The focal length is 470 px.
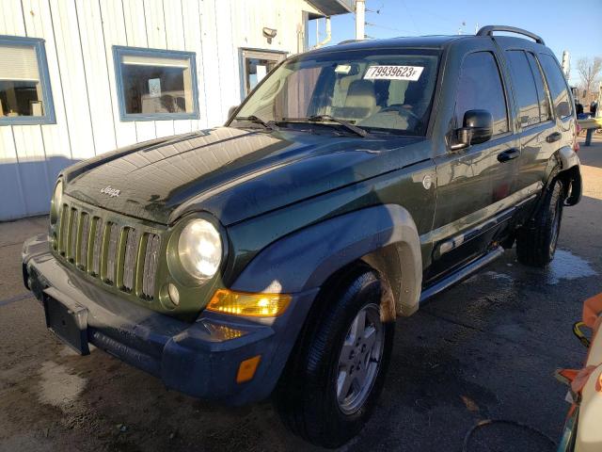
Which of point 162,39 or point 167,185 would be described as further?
point 162,39

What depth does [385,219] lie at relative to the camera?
225 centimetres

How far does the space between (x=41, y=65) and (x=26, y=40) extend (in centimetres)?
33

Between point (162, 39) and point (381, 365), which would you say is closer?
point (381, 365)

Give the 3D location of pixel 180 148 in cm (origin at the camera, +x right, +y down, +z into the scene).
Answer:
(-70, -45, 273)

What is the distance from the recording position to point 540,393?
2744 mm

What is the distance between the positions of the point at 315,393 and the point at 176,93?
6.74 meters

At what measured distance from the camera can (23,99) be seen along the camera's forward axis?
6066 millimetres

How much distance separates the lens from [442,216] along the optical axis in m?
2.76

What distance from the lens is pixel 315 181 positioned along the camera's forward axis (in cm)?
208

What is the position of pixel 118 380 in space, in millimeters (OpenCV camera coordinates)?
(-1104, 934, 2830)

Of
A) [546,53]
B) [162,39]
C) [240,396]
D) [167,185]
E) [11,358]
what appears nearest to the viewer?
[240,396]

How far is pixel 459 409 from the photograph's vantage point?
258cm

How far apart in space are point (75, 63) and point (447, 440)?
6418 millimetres

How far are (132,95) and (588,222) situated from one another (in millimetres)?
6937

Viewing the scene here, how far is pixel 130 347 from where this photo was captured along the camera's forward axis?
1917mm

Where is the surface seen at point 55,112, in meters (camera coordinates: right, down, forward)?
(-3.29, -1.52, 6.30)

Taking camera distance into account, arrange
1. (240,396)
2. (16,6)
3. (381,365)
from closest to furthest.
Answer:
(240,396) → (381,365) → (16,6)

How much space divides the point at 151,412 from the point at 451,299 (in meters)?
2.61

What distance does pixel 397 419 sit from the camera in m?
2.51

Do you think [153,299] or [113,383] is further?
[113,383]

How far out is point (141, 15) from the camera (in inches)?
274

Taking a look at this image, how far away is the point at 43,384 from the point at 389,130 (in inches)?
100
